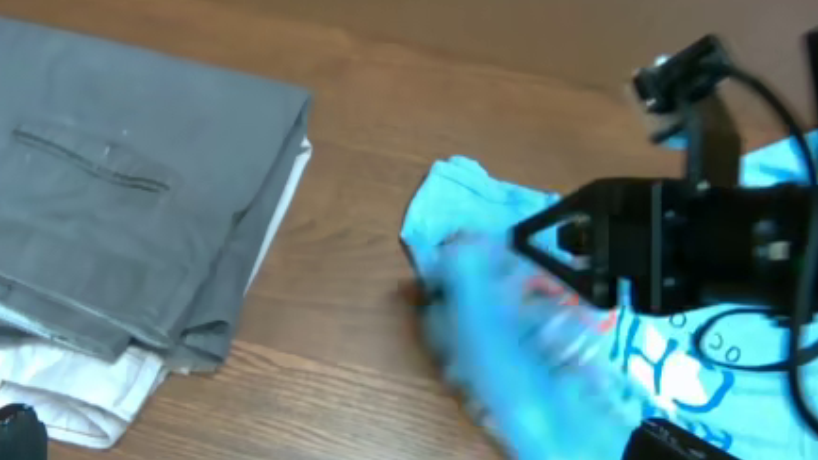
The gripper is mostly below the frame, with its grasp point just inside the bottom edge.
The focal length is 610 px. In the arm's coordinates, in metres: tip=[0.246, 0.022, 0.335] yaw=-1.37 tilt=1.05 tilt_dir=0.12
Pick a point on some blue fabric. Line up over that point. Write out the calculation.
Blue fabric: pixel (560, 438)
Going straight down, the gripper lands: below the picture
Error right in the picture ≈ 0.212 m
Error up in the picture ≈ 0.093 m
Picture right, in the arm's axes = (cos(yaw), sin(yaw)) = (cos(-1.37), sin(-1.37)) = (0.199, -0.980)
Picture up, in the arm's axes = (-sin(yaw), cos(yaw)) = (0.980, 0.199)
Move = error right × picture right + error up × picture up = 0.212 × (0.199, -0.980) + 0.093 × (0.980, 0.199) = (0.133, -0.189) m
New position = tip + move = (0.246, 0.022) + (0.133, -0.189) = (0.379, -0.167) m
Distance to move = √(0.133² + (-0.189)²) = 0.231 m
Already lined up (within 0.02 m)? 0.231 ≥ 0.02, so no
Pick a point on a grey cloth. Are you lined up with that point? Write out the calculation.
Grey cloth: pixel (55, 212)
Going straight down, the gripper lands: below the picture
Error right in the picture ≈ -0.160 m
Error up in the picture ≈ 0.213 m
Picture right, in the arm's axes = (cos(yaw), sin(yaw)) = (cos(-1.37), sin(-1.37)) = (0.199, -0.980)
Picture up, in the arm's axes = (-sin(yaw), cos(yaw)) = (0.980, 0.199)
Move = error right × picture right + error up × picture up = -0.160 × (0.199, -0.980) + 0.213 × (0.980, 0.199) = (0.177, 0.199) m
New position = tip + move = (0.246, 0.022) + (0.177, 0.199) = (0.423, 0.221) m
Distance to move = √(0.177² + 0.199²) = 0.266 m
Lined up (within 0.02 m)? 0.266 ≥ 0.02, so no
